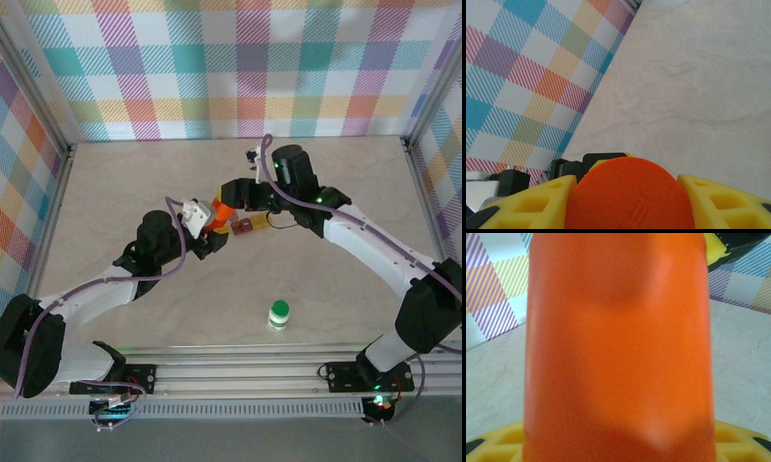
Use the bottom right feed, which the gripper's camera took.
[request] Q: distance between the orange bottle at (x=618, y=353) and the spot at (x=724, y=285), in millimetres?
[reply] Roughly 711mm.
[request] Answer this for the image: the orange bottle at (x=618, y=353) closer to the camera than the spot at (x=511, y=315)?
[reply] Yes.
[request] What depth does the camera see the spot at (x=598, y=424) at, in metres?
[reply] Roughly 0.049m.
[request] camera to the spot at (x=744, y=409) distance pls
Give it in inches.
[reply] Roughly 12.1in.
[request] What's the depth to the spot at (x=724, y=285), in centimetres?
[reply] Roughly 62.1cm.
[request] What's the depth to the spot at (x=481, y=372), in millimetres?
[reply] Roughly 387mm.
